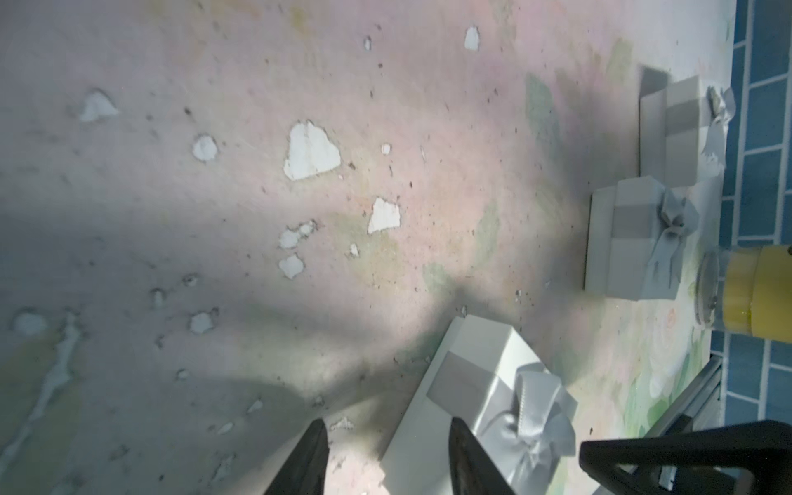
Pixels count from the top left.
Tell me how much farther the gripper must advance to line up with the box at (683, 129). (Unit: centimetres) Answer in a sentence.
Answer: Looking down the gripper's axis, the fingertips are behind the box at (683, 129) by 17.4 centimetres.
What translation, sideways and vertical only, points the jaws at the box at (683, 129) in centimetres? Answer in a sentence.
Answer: The horizontal and vertical correction to target the box at (683, 129) is 22.9 centimetres right and 7.9 centimetres up.
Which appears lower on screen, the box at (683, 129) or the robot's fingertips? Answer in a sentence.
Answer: In the picture, the robot's fingertips appear lower than the box at (683, 129).
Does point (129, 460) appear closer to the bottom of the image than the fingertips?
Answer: Yes.
